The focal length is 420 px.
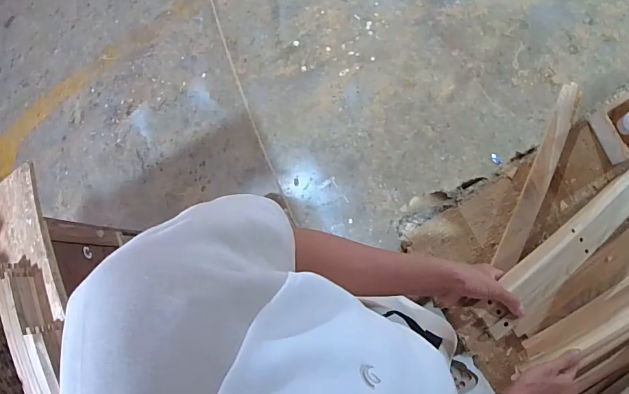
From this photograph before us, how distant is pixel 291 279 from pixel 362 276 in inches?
10.46

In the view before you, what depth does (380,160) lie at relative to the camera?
4.851 feet

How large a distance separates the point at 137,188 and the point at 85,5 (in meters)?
1.145

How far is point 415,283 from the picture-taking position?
0.500m

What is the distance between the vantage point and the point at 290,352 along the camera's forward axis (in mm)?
206

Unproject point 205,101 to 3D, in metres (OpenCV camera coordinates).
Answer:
(-0.462, -0.372, 1.668)

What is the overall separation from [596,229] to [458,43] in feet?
3.638

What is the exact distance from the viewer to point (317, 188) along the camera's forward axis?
4.988 feet

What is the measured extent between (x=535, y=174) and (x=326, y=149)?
94.2 centimetres

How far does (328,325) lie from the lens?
259 mm

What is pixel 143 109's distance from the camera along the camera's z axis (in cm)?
175.9

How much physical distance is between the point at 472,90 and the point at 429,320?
1069mm

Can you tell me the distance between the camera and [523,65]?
1.387 m

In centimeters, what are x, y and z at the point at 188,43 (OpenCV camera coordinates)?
(-58.5, -63.9, 171.8)

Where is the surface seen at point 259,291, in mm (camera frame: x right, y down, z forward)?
(-29, 48, 211)

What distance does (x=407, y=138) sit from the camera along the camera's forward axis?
1454 mm

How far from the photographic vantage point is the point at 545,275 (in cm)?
53.1
